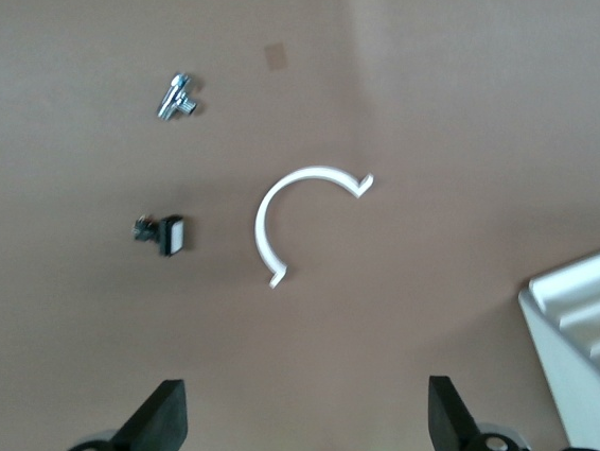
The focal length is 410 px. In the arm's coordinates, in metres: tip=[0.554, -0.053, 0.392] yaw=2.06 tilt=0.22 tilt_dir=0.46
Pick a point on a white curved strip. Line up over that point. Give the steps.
White curved strip: pixel (335, 175)
Going straight down, the gripper lands at: (328, 186)
Error right in the picture ~ 0.009 m
Error up in the picture ~ 0.015 m
Picture right, in the arm's axes = (cos(yaw), sin(yaw)) = (cos(2.06), sin(2.06)) = (-0.470, 0.883)
Picture up, in the arm's axes = (-sin(yaw), cos(yaw)) = (-0.883, -0.470)
Move = error right * picture right + error up * picture up = 0.009 * (-0.470, 0.883) + 0.015 * (-0.883, -0.470) = (-0.017, 0.001) m
Goal = tip + move = (0.554, -0.053) + (-0.017, 0.001) = (0.537, -0.052) m
Length of the move = sqrt((-0.017)**2 + 0.001**2) = 0.017 m
Lined up before moving (within 0.02 m)? 0.017 < 0.02, so yes
